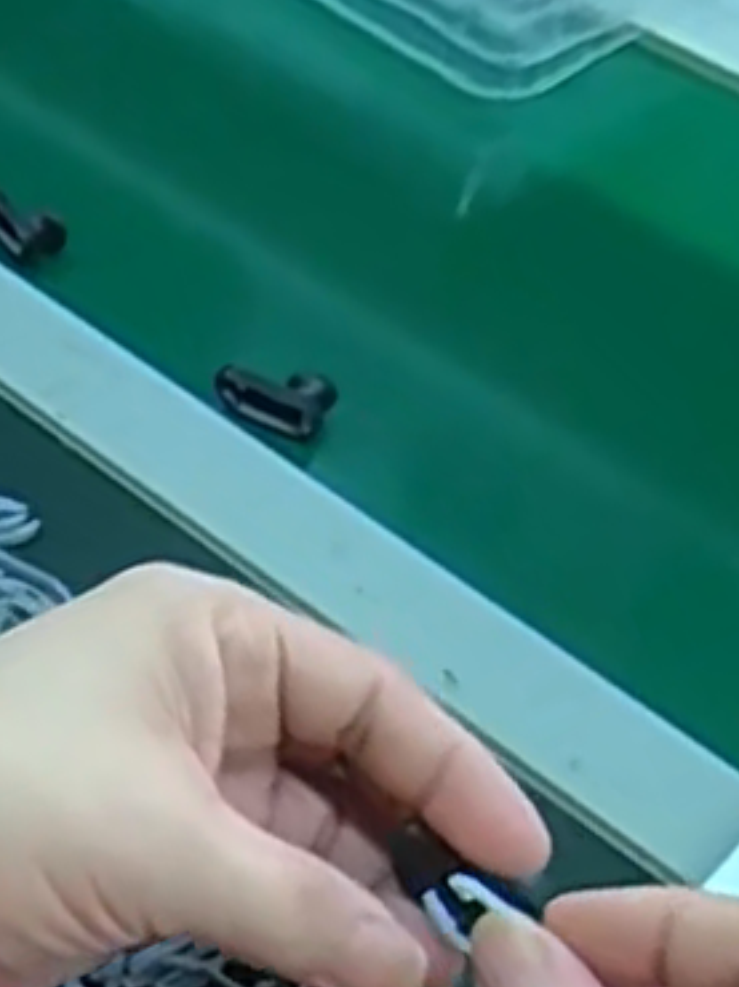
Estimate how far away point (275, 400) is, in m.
0.507
